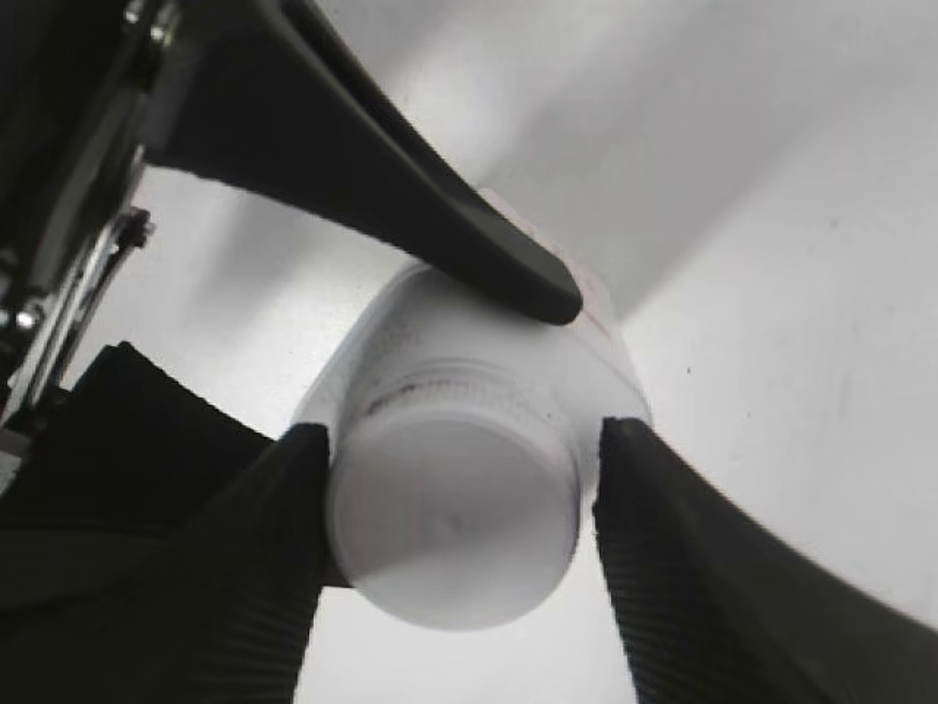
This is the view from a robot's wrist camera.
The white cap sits 16 mm from the gripper's fingertips.
